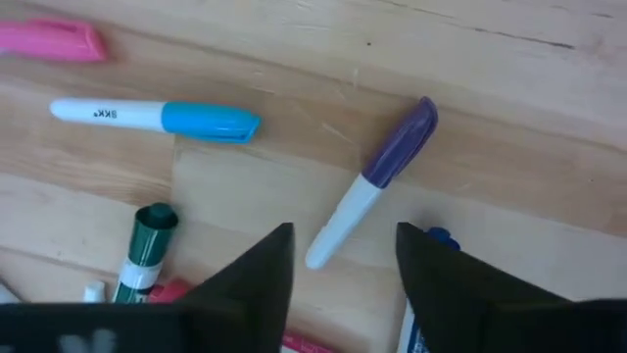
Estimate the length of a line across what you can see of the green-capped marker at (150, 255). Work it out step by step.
True size ≈ 1.5 cm
Opposite edges: (129, 250), (162, 258)
Size in the image = √((162 - 129)² + (258 - 250)²) = 34 px
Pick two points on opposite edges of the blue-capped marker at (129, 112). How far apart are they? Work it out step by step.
True size ≈ 8.9 cm
Opposite edges: (50, 104), (258, 127)
Size in the image = √((258 - 50)² + (127 - 104)²) = 209 px
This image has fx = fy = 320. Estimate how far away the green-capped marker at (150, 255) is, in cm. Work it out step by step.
Distance from the camera = focal length × true size / size in the image = 320 × 1.5 / 34 = 14.1 cm
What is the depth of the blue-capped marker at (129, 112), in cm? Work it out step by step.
Distance from the camera = focal length × true size / size in the image = 320 × 8.9 / 209 = 13.6 cm
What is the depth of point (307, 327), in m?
0.167
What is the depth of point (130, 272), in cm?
14.6
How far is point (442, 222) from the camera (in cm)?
14.1
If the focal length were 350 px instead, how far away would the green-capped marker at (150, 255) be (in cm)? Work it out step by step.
Distance from the camera = focal length × true size / size in the image = 350 × 1.5 / 34 = 15.4 cm
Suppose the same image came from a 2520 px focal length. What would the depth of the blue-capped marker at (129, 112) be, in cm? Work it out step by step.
Distance from the camera = focal length × true size / size in the image = 2520 × 8.9 / 209 = 107.3 cm
